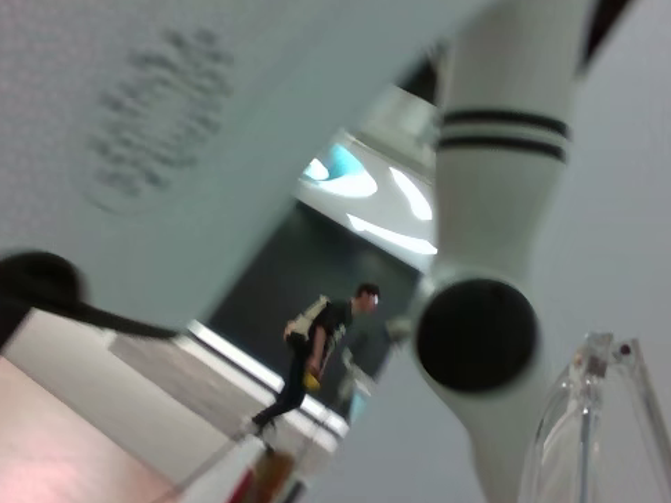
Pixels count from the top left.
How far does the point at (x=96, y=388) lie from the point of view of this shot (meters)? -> Depth: 4.090m.
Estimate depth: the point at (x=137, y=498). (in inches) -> Approximately 132.2in.
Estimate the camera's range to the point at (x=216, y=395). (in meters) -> About 5.102m.
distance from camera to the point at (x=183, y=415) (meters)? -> 4.541m or so.
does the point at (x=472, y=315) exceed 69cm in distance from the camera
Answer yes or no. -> no
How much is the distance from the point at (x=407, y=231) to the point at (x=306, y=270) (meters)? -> It's about 0.729m.
